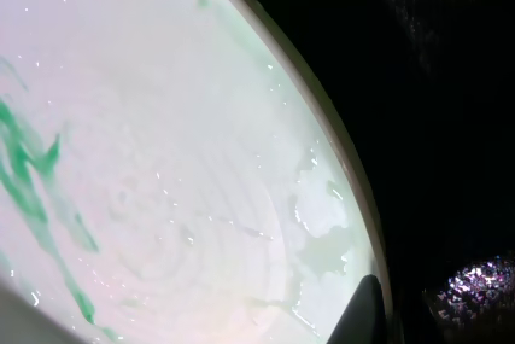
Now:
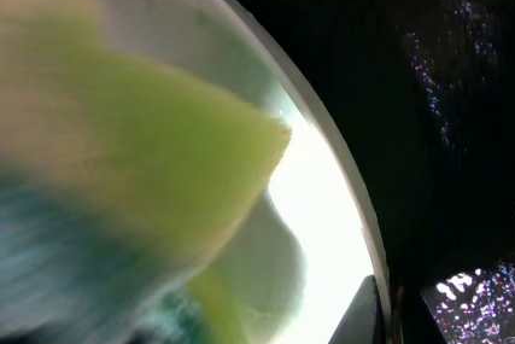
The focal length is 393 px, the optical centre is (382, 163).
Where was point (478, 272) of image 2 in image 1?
moved
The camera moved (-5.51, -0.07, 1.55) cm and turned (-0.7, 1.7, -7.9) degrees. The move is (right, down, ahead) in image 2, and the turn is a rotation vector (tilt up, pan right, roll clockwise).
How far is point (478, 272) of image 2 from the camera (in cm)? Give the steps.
Match in image 1: it moved, so can't triangulate
Depth ≈ 9.6 cm
